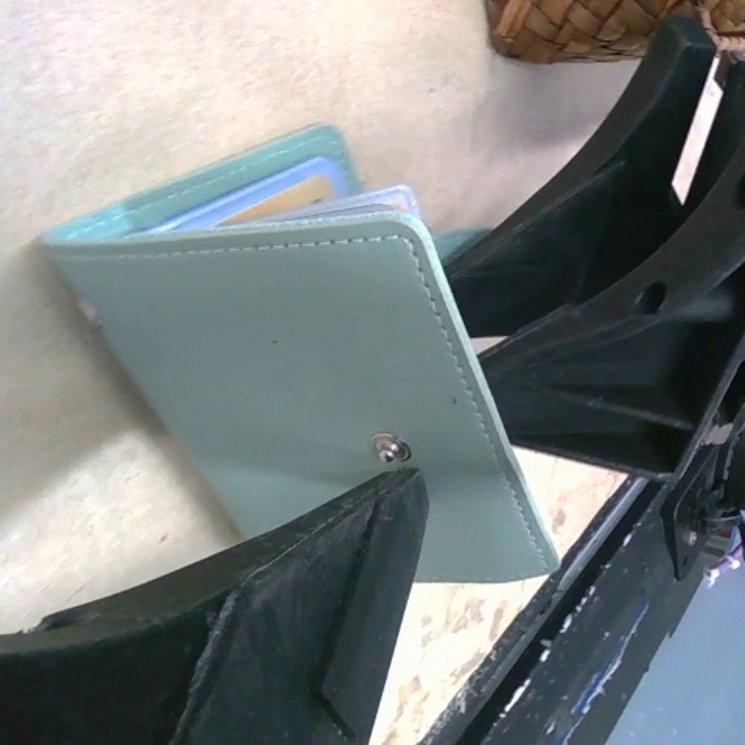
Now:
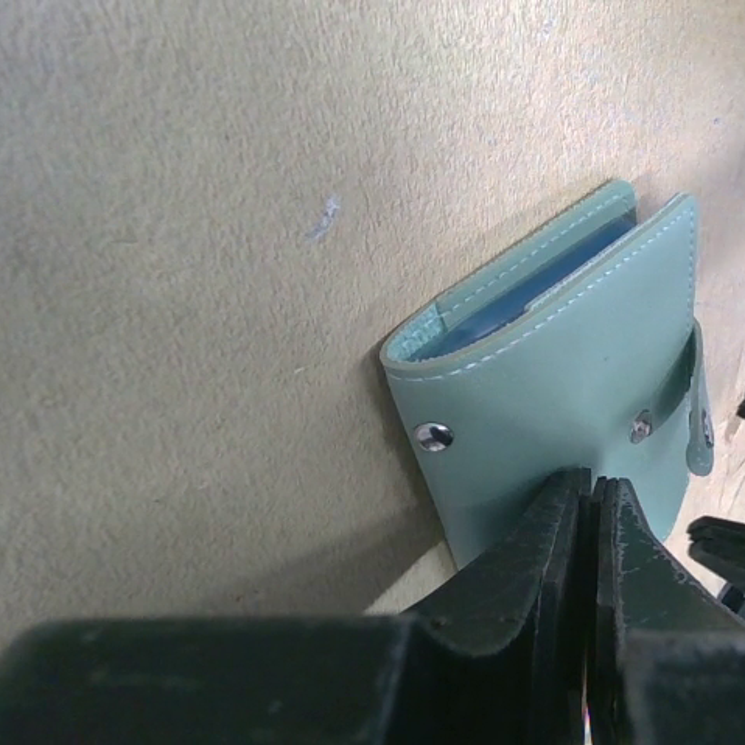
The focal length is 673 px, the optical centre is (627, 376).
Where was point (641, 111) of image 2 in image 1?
[336, 70]
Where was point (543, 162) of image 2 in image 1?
[229, 100]
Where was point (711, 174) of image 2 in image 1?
[437, 136]
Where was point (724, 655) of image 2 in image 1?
on the gripper
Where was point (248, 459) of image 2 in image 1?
out of view
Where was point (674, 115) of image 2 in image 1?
[377, 79]
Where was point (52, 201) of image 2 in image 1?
out of view
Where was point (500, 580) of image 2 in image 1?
on the gripper
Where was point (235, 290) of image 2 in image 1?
out of view
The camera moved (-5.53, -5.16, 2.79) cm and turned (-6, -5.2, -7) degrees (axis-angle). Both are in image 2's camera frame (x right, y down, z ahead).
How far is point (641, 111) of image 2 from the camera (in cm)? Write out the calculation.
In image 1: (336, 70)
Lens distortion: small
With the camera's turn undone = (336, 70) rotated by (6, 5.2, 7) degrees = (436, -39)
Disparity in x = 436 - 641 = -205 px
Pixels from centre = 436 - 627 = -191 px
Depth = (focal length · move right - pixels from centre · move ahead) / disparity = (673 · (-5.53) - (-191) · 2.79) / (-205) = (-3721.69 - (-532.89)) / (-205) = -3188.8 / (-205) = 15.6 cm
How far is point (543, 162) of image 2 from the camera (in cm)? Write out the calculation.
In image 1: (229, 100)
Lens distortion: small
With the camera's turn undone = (229, 100) rotated by (6, 5.2, 7) degrees = (329, -15)
Disparity in x = 329 - 543 = -214 px
Pixels from centre = 329 - 627 = -298 px
Depth = (focal length · move right - pixels from centre · move ahead) / disparity = (673 · (-5.53) - (-298) · 2.79) / (-214) = (-3721.69 - (-831.42)) / (-214) = -2890.27 / (-214) = 13.5 cm
